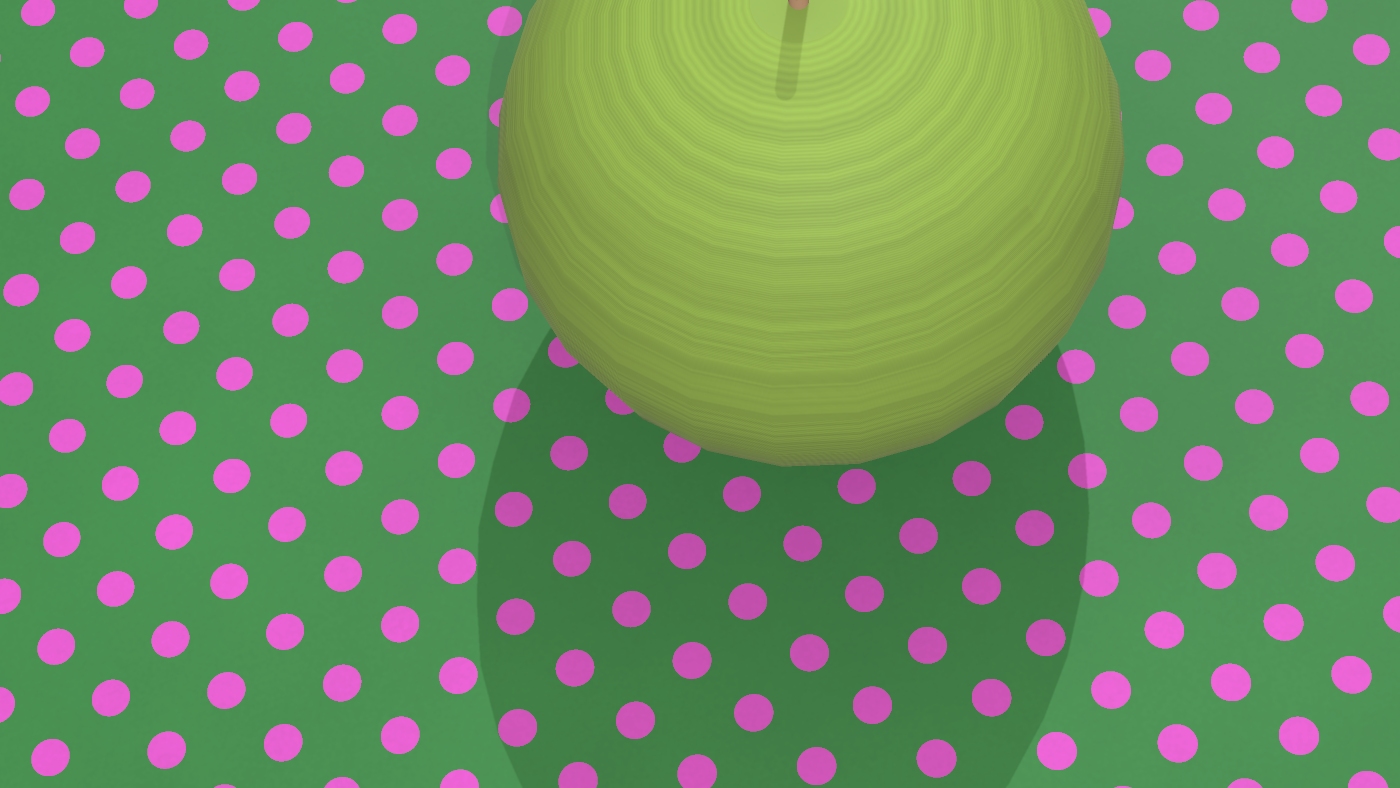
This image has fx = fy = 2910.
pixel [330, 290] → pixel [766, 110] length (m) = 0.100
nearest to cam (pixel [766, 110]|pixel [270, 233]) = pixel [766, 110]
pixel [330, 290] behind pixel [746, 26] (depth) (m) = 0.073
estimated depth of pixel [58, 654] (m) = 0.398
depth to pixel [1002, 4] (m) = 0.351
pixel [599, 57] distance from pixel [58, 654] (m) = 0.117
